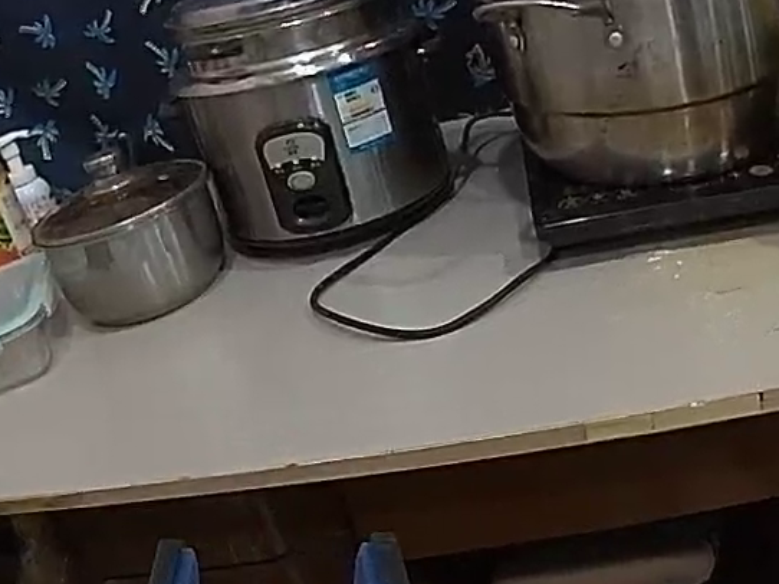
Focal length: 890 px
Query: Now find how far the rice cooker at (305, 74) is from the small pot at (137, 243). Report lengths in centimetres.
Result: 22.3
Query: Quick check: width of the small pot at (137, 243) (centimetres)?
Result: 17.4
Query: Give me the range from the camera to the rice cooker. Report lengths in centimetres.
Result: 77.6
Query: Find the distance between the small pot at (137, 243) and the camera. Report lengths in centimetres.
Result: 83.2
